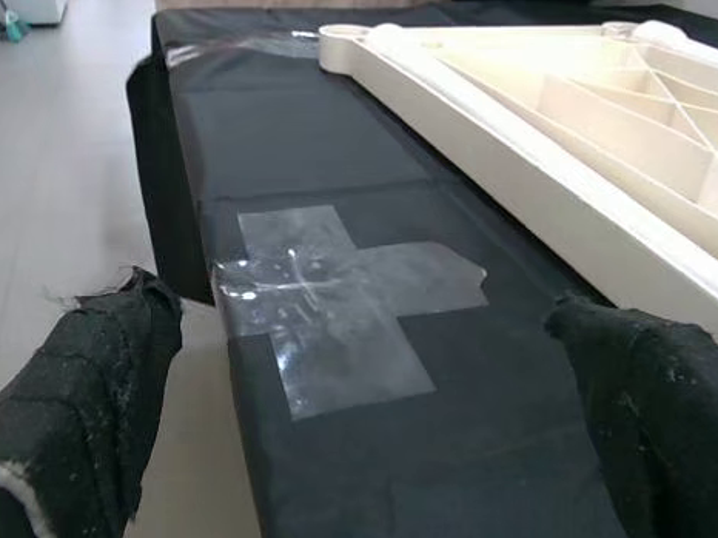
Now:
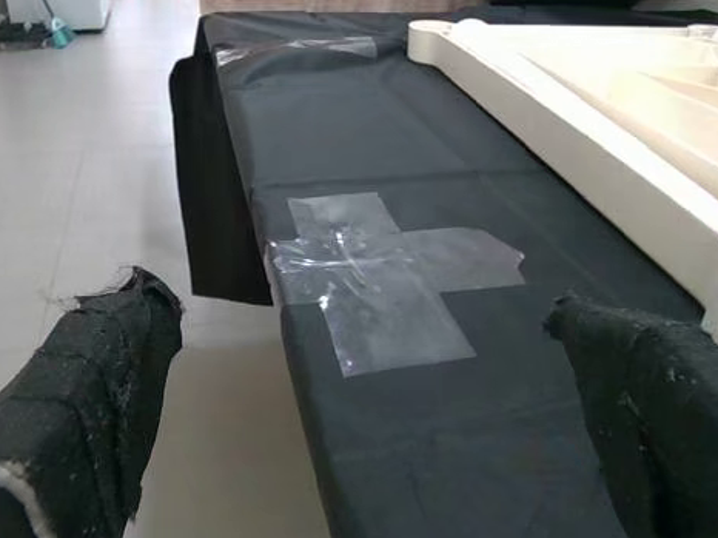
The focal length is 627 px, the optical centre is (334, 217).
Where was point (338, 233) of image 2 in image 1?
[290, 252]
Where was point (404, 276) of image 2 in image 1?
[360, 300]
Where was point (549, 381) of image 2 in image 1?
[512, 416]
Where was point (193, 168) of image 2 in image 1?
[150, 170]
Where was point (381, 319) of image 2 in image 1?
[334, 350]
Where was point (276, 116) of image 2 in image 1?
[229, 122]
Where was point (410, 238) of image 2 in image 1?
[366, 255]
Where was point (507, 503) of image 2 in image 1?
out of view
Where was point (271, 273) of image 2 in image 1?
[219, 299]
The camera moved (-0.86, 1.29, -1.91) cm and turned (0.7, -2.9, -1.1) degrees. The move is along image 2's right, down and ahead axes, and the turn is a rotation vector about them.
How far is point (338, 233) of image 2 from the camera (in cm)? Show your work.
In image 1: (290, 252)
Lens distortion: small
Without the rotation = (290, 252) rotated by (-0.7, 2.9, 1.1) degrees = (321, 259)
Shift in y = 259 − 233 = 26 px
Pixels from centre = 259 − 217 = 42 px
Depth = (focal length × move down − pixels from centre × move ahead) / shift = (627 × 1.29 − 42 × (-1.91)) / 26 = (808.83 − (-80.22)) / 26 = 889.05 / 26 = 34.2 cm
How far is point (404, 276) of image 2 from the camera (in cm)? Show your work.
In image 1: (360, 300)
Lens distortion: small
Without the rotation = (360, 300) rotated by (-0.7, 2.9, 1.1) degrees = (390, 309)
Shift in y = 309 − 276 = 33 px
Pixels from centre = 309 − 217 = 92 px
Depth = (focal length × move down − pixels from centre × move ahead) / shift = (627 × 1.29 − 92 × (-1.91)) / 33 = (808.83 − (-175.72)) / 33 = 984.55 / 33 = 29.8 cm
